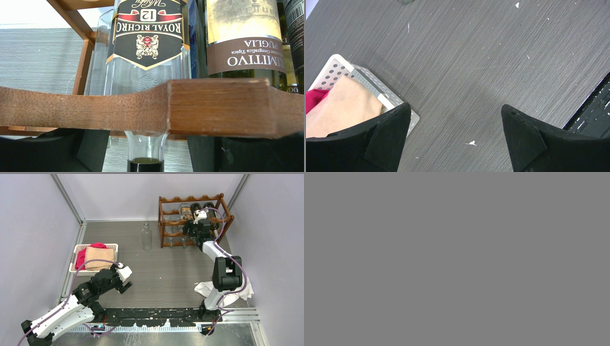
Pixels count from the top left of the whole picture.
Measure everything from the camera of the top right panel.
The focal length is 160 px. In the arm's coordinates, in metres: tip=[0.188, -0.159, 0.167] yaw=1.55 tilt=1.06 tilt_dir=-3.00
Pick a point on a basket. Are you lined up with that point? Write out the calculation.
Basket: at (338, 66)
Where the gripper would land, going straight down: (479, 109)
Error right in the image ~ -0.281 m
Error up in the image ~ 0.088 m
Image right, in the arm's axes = (cos(yaw), sin(yaw)) = (cos(1.55), sin(1.55)) = (0.021, 1.000)
Image up, in the arm's axes = (-sin(yaw), cos(yaw)) = (-1.000, 0.021)
Move = error right * image right + error up * image up = -0.281 * (0.021, 1.000) + 0.088 * (-1.000, 0.021) = (-0.094, -0.279) m
Goal = tip + move = (0.188, -0.159) + (-0.094, -0.279) = (0.094, -0.438) m
Length of the move = sqrt((-0.094)**2 + (-0.279)**2) = 0.294 m
Lined up (within 0.02 m)? 0.294 >= 0.02, so no
